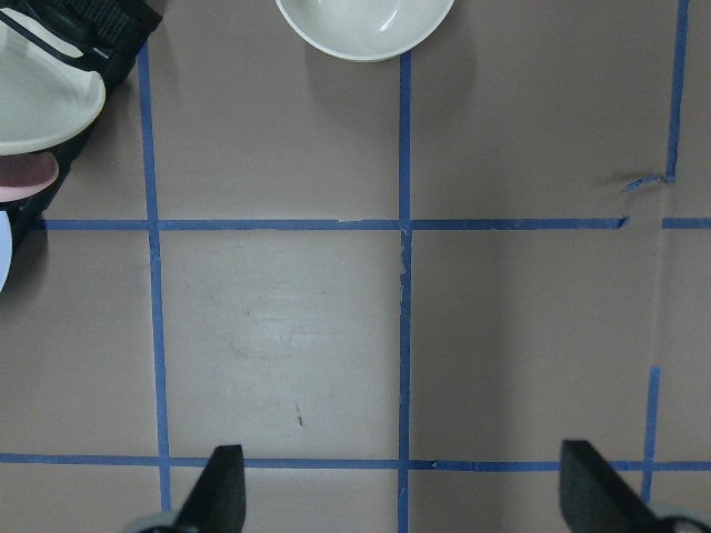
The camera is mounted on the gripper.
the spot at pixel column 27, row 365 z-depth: 51 centimetres
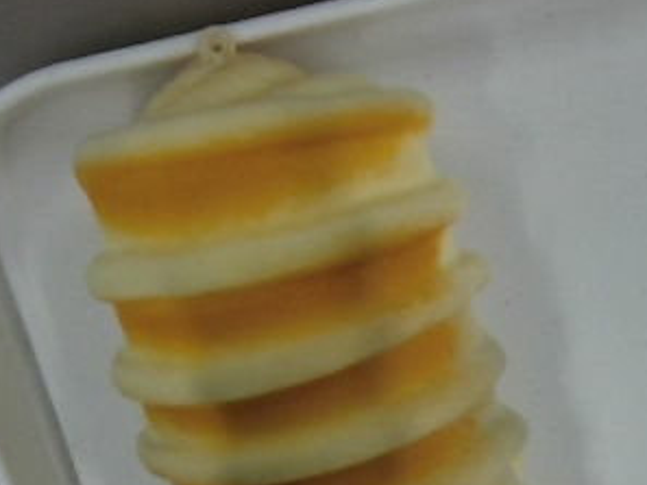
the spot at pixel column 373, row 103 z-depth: 15 centimetres
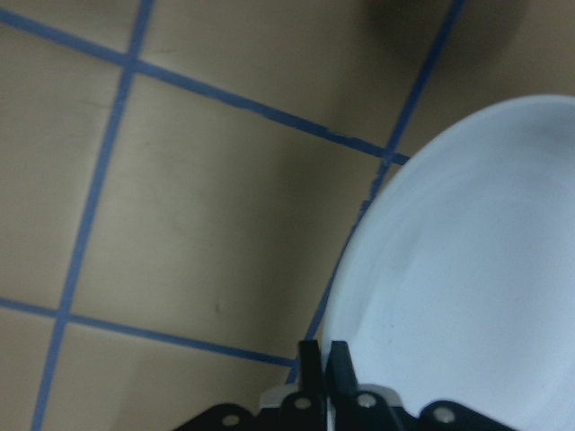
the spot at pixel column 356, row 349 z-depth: 19 centimetres
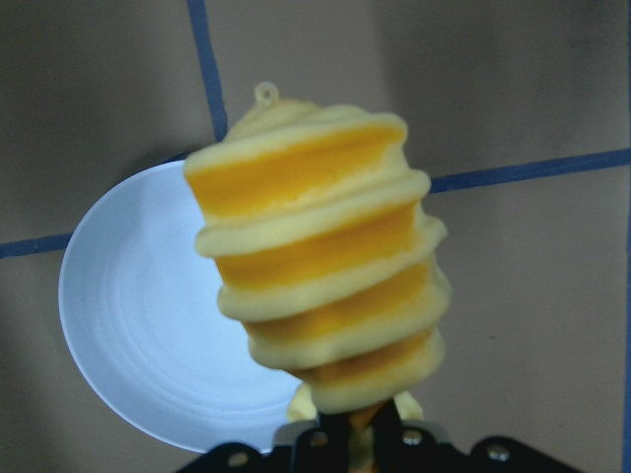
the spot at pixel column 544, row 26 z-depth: 26 centimetres
